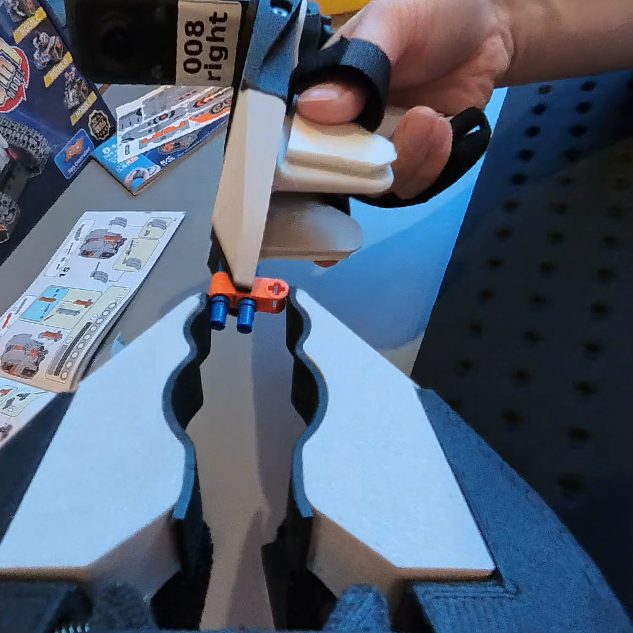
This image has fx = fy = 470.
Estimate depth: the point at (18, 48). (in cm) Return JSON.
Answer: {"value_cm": 41.7}
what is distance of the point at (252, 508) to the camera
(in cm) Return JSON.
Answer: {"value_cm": 23.8}
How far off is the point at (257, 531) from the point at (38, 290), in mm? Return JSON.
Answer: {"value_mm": 301}
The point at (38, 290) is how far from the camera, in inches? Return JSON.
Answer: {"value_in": 15.4}
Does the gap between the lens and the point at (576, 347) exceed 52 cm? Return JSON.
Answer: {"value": false}
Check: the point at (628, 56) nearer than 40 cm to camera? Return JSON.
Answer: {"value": true}
